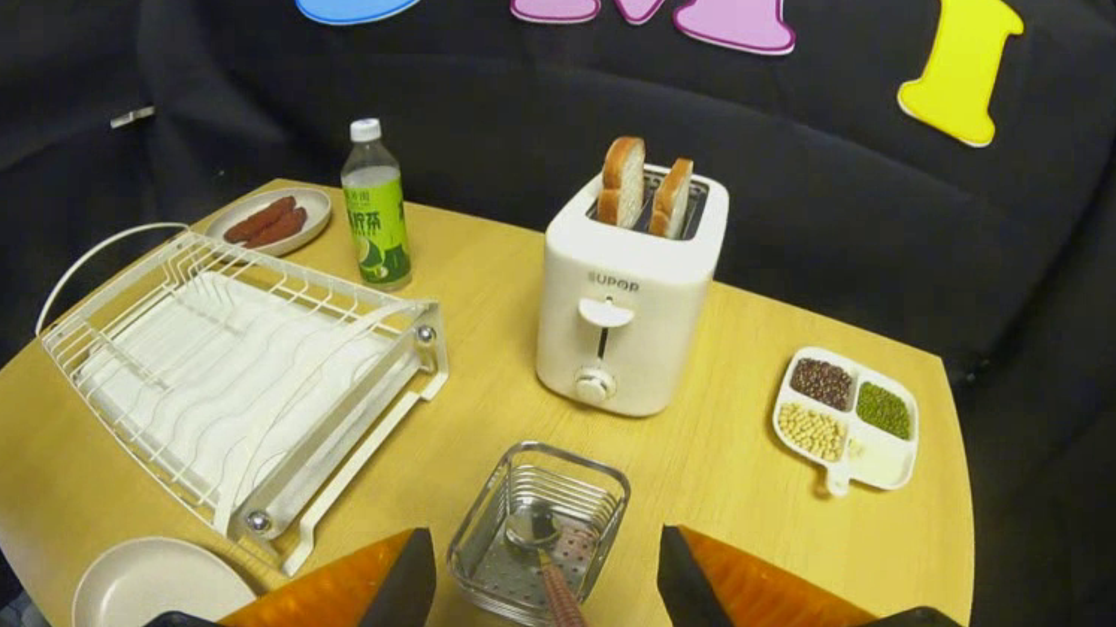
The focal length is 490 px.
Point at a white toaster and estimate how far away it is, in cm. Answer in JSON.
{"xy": [622, 296], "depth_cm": 31.6}
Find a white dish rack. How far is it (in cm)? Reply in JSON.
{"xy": [242, 363], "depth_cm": 39.8}
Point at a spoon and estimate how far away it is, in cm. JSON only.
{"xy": [528, 527], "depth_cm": 28.3}
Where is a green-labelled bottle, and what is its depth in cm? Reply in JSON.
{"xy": [369, 173], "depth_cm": 42.0}
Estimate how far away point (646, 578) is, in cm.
28.7
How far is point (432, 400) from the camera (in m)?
0.402
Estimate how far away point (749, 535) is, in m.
0.314
